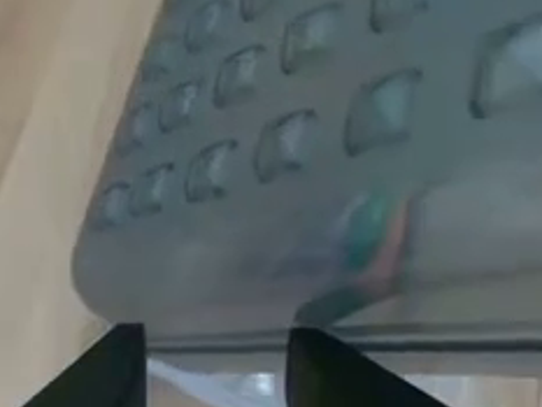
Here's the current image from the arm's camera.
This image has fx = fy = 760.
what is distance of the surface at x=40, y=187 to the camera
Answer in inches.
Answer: 7.6 inches.
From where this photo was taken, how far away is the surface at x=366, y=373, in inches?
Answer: 3.5 inches.
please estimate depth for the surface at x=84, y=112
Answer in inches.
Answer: 8.3 inches.
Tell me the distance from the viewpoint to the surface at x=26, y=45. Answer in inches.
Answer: 7.9 inches.
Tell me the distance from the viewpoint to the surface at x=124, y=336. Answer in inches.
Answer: 3.9 inches.
